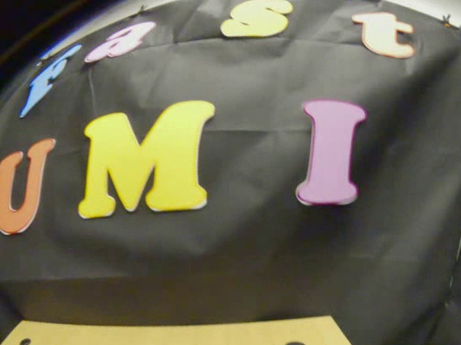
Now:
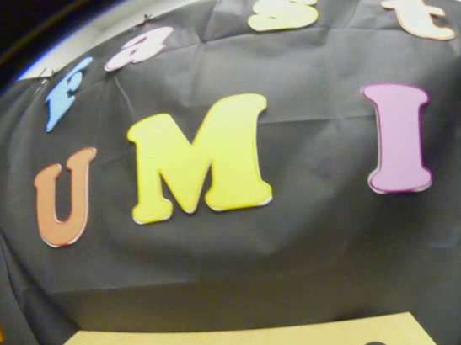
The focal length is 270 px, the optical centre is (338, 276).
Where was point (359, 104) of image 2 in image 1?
[299, 118]
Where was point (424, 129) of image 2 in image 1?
[356, 145]
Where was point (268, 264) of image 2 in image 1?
[204, 264]
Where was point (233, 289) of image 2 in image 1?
[174, 285]
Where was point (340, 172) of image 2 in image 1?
[272, 183]
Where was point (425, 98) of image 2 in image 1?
[362, 115]
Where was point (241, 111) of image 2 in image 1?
[189, 117]
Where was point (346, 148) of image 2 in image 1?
[280, 160]
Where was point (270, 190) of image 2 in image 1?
[205, 195]
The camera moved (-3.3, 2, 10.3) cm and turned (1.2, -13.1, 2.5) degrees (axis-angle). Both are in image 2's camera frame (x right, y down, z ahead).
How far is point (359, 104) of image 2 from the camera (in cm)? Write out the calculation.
Same point in image 1: (299, 118)
Lens distortion: too large to triangulate
Depth ≈ 52.1 cm
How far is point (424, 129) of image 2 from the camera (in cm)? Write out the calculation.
Same point in image 1: (356, 145)
Lens distortion: too large to triangulate
Depth ≈ 54.4 cm
